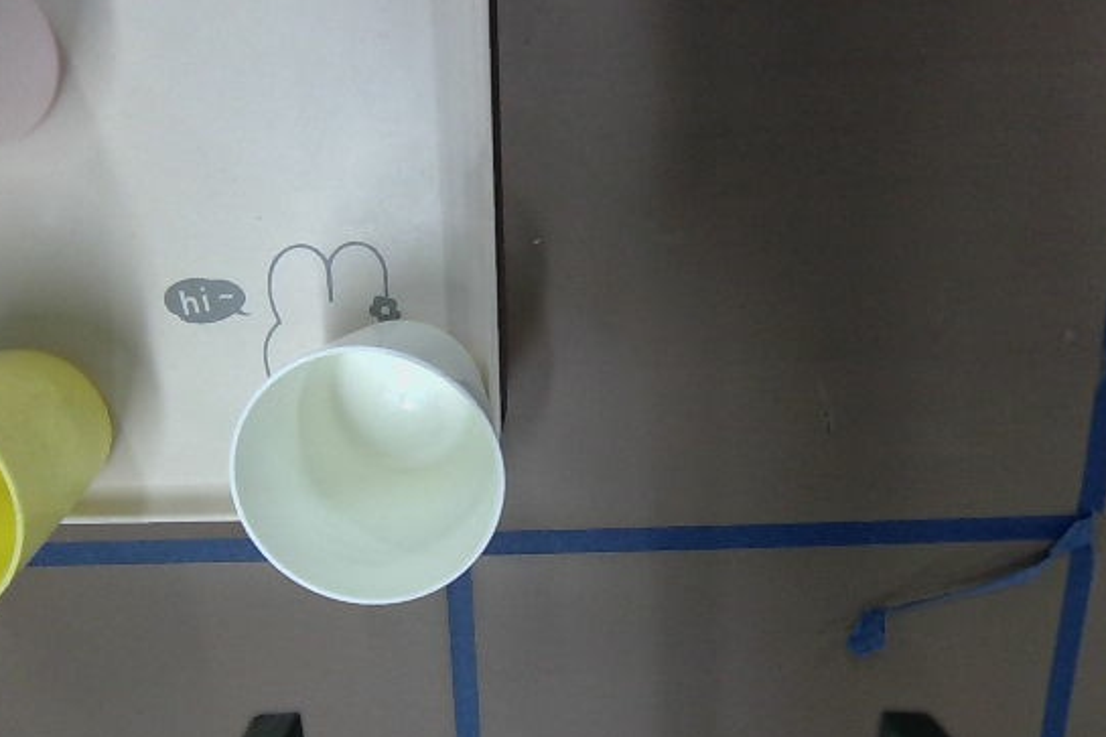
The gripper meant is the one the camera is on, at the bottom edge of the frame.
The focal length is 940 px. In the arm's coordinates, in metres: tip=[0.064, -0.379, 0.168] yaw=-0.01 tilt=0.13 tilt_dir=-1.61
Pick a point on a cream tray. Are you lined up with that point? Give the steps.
Cream tray: at (281, 106)
Spot straight below the gripper: (565, 422)
Error right in the image ≈ -0.093 m
Error up in the image ≈ 0.112 m
Image right, in the arm's axes = (cos(yaw), sin(yaw)) = (cos(-0.01), sin(-0.01)) = (1.000, -0.010)
Image up, in the arm's axes = (-sin(yaw), cos(yaw)) = (0.010, 1.000)
Move = error right × image right + error up × image up = -0.093 × (1.000, -0.010) + 0.112 × (0.010, 1.000) = (-0.092, 0.113) m
Goal = tip + move = (0.064, -0.379) + (-0.092, 0.113) = (-0.028, -0.266) m
Length of the move = √((-0.092)² + 0.113²) = 0.146 m
Lined up (within 0.02 m)? 0.146 ≥ 0.02, so no
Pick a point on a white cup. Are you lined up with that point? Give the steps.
White cup: at (370, 474)
Spot straight below the gripper: (565, 422)
Error right in the image ≈ -0.071 m
Error up in the image ≈ -0.016 m
Image right, in the arm's axes = (cos(yaw), sin(yaw)) = (cos(-0.01), sin(-0.01)) = (1.000, -0.010)
Image up, in the arm's axes = (-sin(yaw), cos(yaw)) = (0.010, 1.000)
Move = error right × image right + error up × image up = -0.071 × (1.000, -0.010) + (-0.016) × (0.010, 1.000) = (-0.071, -0.015) m
Goal = tip + move = (0.064, -0.379) + (-0.071, -0.015) = (-0.007, -0.394) m
Length of the move = √((-0.071)² + (-0.015)²) = 0.073 m
Lined up (within 0.02 m)? 0.073 ≥ 0.02, so no
